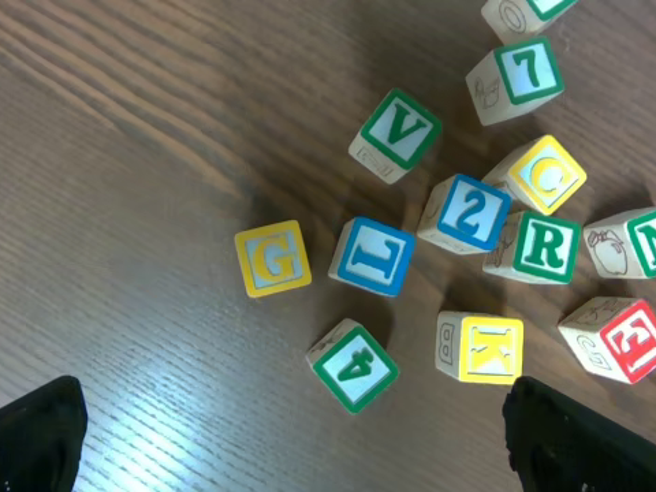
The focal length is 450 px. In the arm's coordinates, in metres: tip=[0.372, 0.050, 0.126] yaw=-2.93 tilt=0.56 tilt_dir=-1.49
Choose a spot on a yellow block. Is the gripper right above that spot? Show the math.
Yellow block: pixel (275, 265)
Where the gripper would land: (268, 336)
Offset right in the image: about 0.002 m
Offset up in the image: about 0.035 m
Image right, in the arm's axes = (cos(yaw), sin(yaw)) = (cos(-2.93), sin(-2.93)) = (-0.978, -0.210)
Image up, in the arm's axes = (-sin(yaw), cos(yaw)) = (0.210, -0.978)
Move = offset right * image right + offset up * image up = 0.002 * (-0.978, -0.210) + 0.035 * (0.210, -0.978) = (0.005, -0.035) m
Goal = tip + move = (0.372, 0.050) + (0.005, -0.035) = (0.377, 0.015) m
Length of the move = sqrt(0.005^2 + (-0.035)^2) = 0.035 m
Lined up (within 0.02 m)? 0.035 >= 0.02, so no
